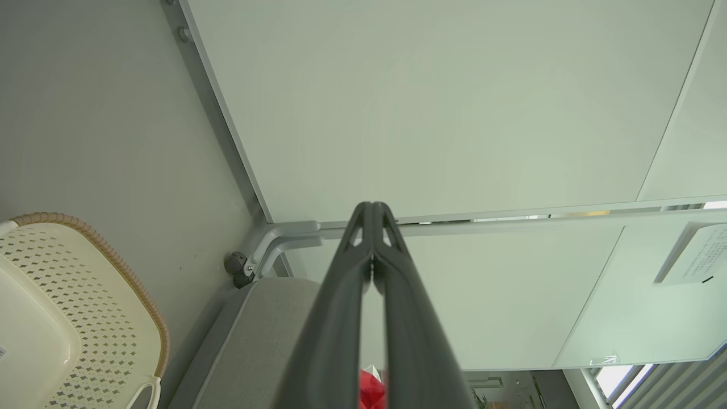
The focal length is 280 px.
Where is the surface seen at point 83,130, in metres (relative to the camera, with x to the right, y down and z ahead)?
(-0.475, -0.111, 0.450)

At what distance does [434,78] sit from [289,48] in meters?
0.341

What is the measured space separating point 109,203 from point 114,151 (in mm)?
96

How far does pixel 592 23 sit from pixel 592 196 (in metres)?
0.476

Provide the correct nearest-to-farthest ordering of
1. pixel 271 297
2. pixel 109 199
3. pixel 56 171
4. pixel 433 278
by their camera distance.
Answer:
pixel 56 171 → pixel 109 199 → pixel 271 297 → pixel 433 278

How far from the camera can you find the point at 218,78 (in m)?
0.684

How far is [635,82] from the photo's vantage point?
60.7 centimetres

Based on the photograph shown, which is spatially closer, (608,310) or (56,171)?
(56,171)

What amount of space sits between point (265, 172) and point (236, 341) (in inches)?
17.81

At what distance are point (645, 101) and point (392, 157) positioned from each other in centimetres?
61.8

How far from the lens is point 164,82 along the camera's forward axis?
62.5 centimetres

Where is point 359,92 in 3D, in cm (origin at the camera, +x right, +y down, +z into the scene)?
(-0.9, -25.3, 68.3)

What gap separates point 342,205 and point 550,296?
0.882 metres

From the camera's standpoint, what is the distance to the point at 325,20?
0.599 m

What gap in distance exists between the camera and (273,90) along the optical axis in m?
0.692

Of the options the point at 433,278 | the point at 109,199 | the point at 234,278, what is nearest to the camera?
the point at 109,199

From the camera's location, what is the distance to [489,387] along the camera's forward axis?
4.637 meters

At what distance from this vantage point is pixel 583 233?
87.6 cm

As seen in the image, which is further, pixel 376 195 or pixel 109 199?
pixel 376 195

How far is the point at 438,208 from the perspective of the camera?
0.869m

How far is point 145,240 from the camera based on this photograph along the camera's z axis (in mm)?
553

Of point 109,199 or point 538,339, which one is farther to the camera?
point 538,339

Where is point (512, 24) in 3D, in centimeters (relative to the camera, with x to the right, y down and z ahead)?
(31.2, -36.0, 57.2)
